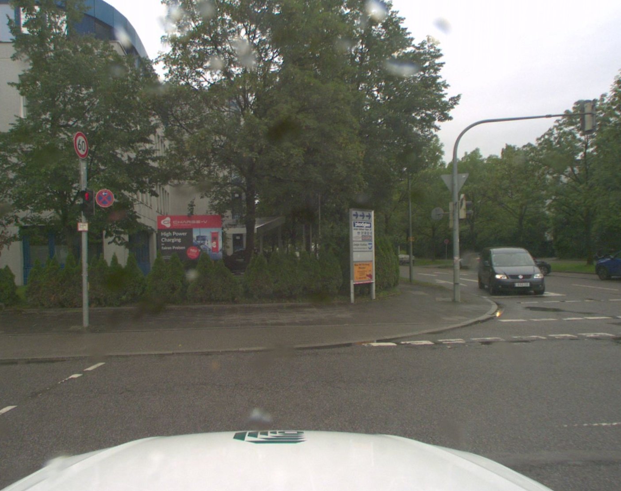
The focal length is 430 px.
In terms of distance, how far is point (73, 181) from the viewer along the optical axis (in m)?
11.7

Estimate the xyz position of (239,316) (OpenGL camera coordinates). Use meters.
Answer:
(-1.86, -1.78, -10.72)

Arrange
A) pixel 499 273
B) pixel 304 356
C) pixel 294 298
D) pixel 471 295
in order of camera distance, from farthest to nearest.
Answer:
pixel 499 273
pixel 471 295
pixel 294 298
pixel 304 356

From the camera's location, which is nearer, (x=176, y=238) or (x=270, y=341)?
(x=270, y=341)

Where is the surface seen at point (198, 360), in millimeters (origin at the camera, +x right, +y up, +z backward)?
(-1868, -1852, -6812)

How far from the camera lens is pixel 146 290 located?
1228 cm

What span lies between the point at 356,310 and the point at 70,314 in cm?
786

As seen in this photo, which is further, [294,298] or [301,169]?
[294,298]

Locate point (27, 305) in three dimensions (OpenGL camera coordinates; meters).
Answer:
(-8.31, -1.71, -11.67)

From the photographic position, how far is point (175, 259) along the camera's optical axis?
12.4 meters

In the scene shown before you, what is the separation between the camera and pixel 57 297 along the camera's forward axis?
11509 millimetres

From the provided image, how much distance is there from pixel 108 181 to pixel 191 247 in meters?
3.11

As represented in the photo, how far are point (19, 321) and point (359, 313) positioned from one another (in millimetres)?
8625

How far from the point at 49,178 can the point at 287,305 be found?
25.0 ft

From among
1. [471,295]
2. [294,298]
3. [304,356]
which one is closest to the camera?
[304,356]

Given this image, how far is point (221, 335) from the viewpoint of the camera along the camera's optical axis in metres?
8.54

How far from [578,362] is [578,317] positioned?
518 centimetres

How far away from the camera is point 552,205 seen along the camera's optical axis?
34.0 metres

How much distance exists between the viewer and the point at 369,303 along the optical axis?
13088mm

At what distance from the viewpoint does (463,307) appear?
1281 centimetres

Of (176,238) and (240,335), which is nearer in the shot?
(240,335)

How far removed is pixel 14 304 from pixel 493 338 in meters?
12.5

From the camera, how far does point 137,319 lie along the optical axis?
10.3 m
